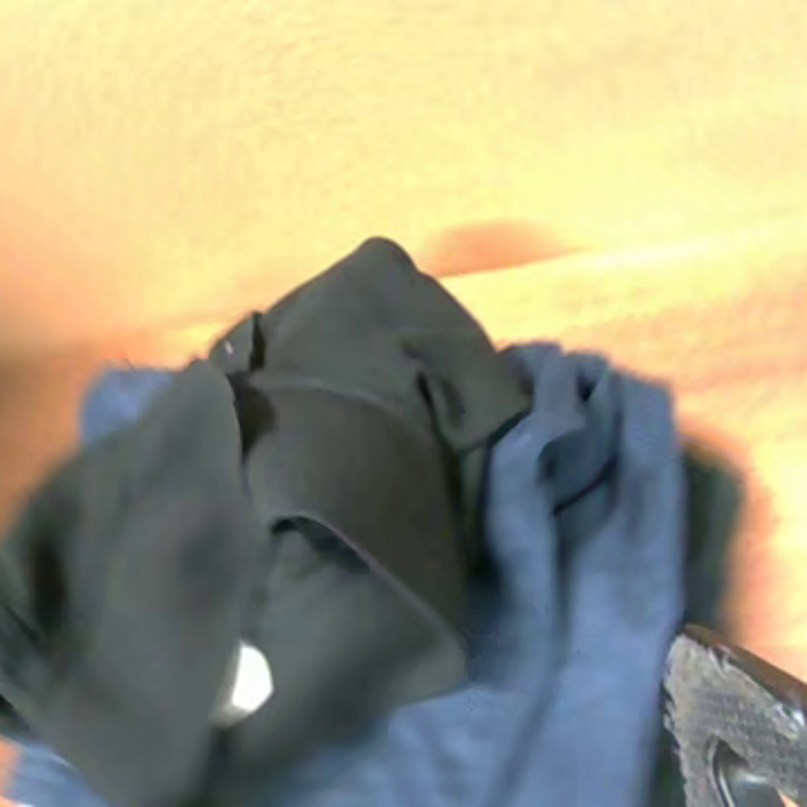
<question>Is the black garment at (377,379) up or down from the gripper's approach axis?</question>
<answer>down</answer>
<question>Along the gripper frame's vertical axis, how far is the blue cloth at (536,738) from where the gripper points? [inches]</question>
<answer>5.1 in down</answer>
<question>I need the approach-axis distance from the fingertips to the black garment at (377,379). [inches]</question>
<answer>6.7 in</answer>
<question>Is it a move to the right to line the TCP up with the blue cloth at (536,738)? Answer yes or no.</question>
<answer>yes</answer>
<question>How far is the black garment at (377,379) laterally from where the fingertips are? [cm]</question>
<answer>2.2 cm to the right</answer>
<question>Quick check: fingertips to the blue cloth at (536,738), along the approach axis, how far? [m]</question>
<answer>0.094 m</answer>
